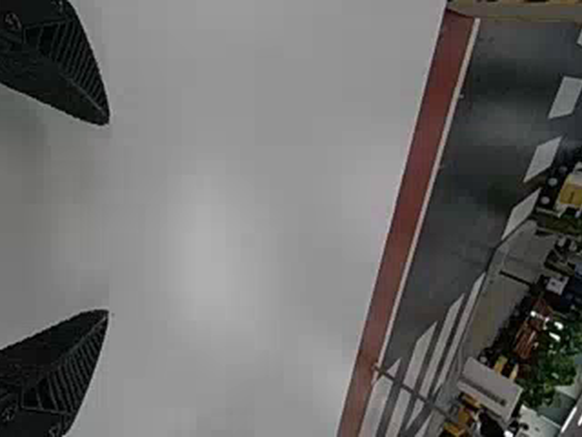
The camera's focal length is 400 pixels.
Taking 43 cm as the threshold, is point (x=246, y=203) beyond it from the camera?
no
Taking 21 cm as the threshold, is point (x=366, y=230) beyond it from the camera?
yes
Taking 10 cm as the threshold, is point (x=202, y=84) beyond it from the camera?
yes
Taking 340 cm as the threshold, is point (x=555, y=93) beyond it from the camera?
yes
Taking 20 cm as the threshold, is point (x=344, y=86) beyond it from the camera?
yes
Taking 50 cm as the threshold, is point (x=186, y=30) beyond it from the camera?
no
